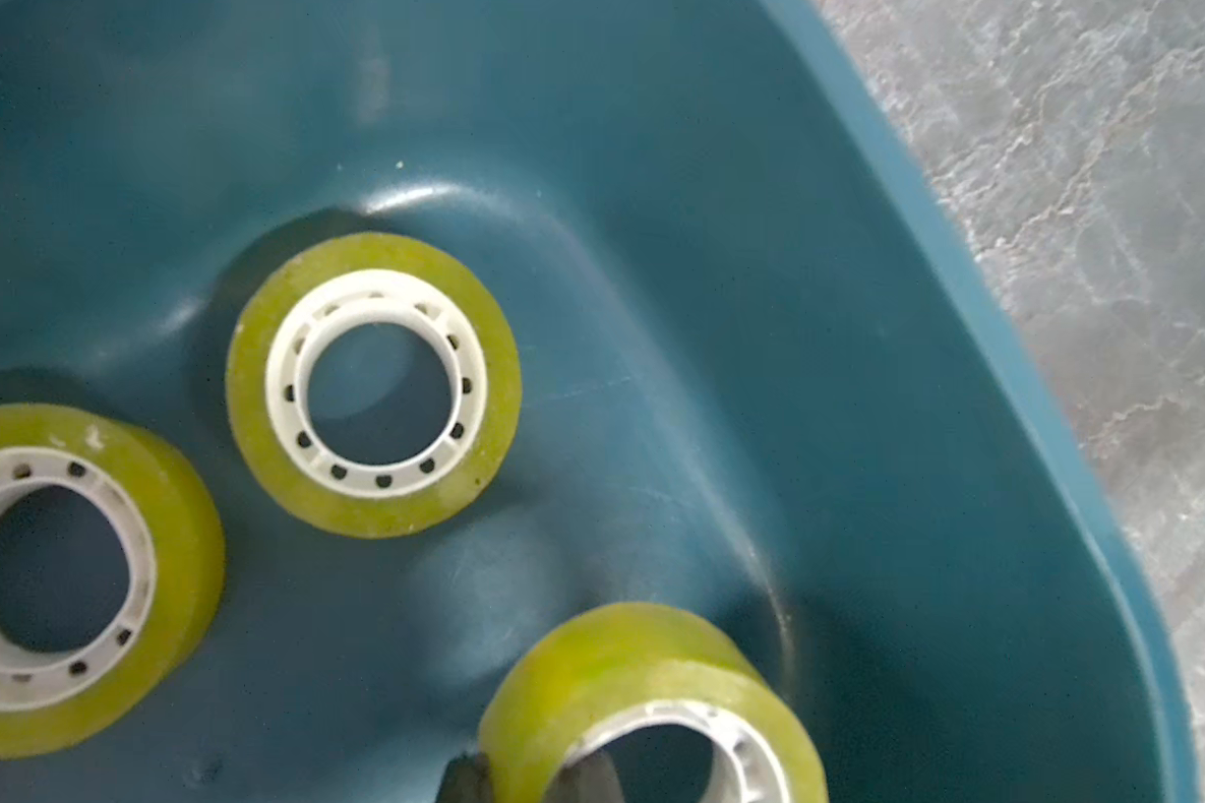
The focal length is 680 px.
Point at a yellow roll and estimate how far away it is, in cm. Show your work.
Position in the image: (348, 284)
Opposite edges: (226, 384), (520, 384)
Apparent size = 520 - 226 = 294 px
True size ~ 4.9 cm
Distance = focal length * true size / apparent size = 680 * 4.9 / 294 = 11.3 cm
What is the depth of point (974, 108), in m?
0.169
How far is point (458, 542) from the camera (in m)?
0.131
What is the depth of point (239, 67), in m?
0.087
